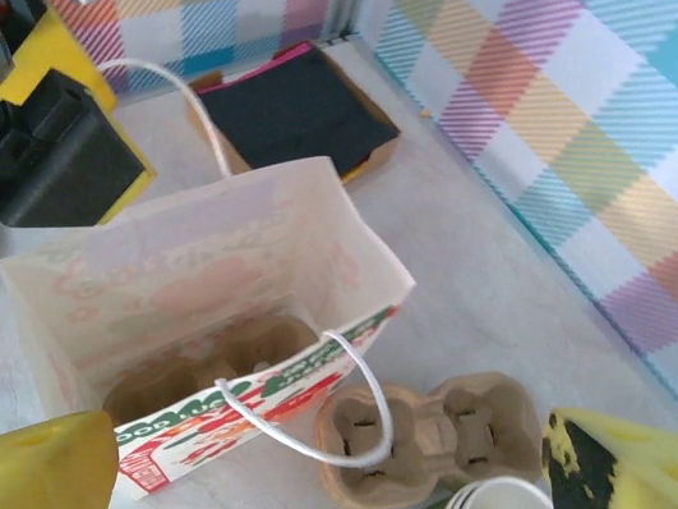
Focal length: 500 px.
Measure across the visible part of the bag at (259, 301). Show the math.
Actual span: about 21.8 cm
Edges: (38, 392), (387, 249)
Span in the image = sqrt((387 - 38)^2 + (392 - 249)^2) = 377 px
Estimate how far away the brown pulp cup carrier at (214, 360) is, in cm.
47.0
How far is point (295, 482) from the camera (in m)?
0.487
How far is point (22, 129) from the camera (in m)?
0.182
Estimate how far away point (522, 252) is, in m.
0.682
